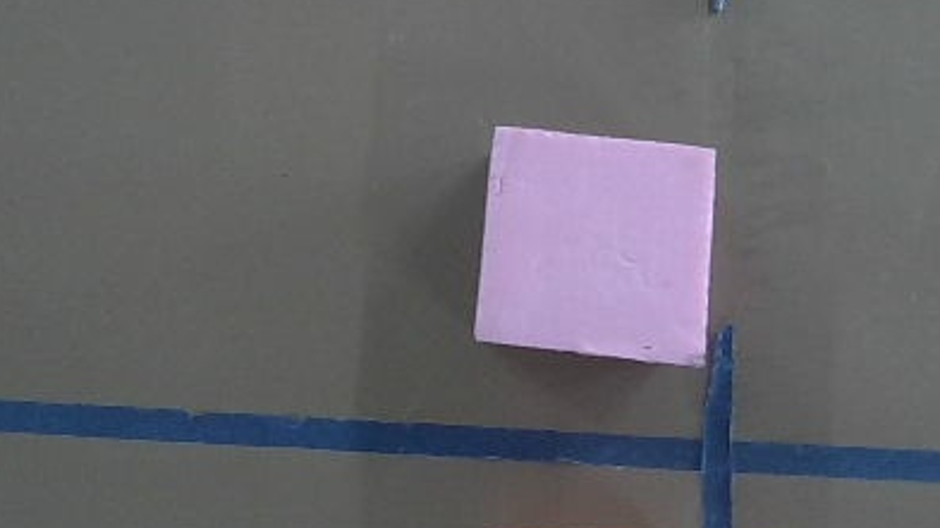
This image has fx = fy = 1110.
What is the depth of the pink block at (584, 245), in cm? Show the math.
True size ≈ 6.1 cm
Endpoints: (486, 236), (710, 257)
Apparent size = √((710 - 486)² + (257 - 236)²) = 225 px
Depth = focal length · true size / apparent size = 1110 · 6.1 / 225 = 30.1 cm
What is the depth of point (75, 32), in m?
0.369
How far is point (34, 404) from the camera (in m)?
0.346
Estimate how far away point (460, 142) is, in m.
0.366
